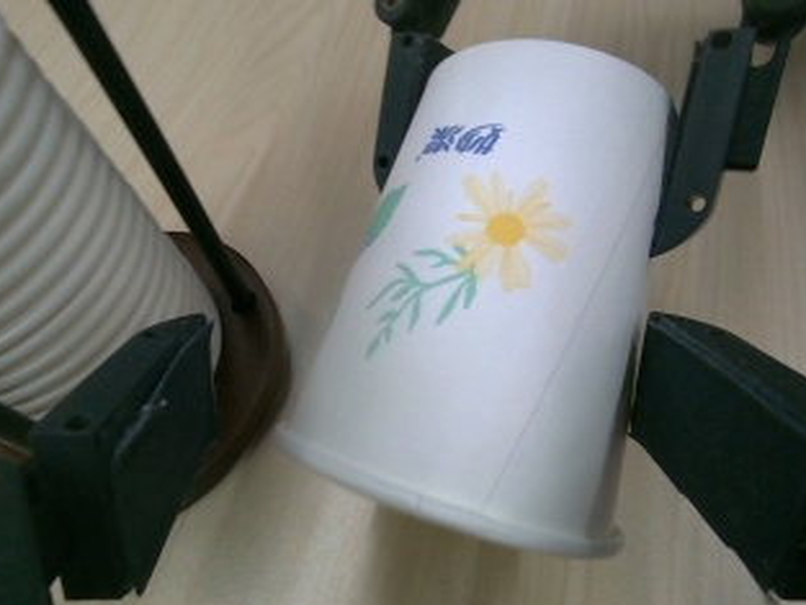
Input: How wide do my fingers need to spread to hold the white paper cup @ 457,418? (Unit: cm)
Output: 4.8 cm
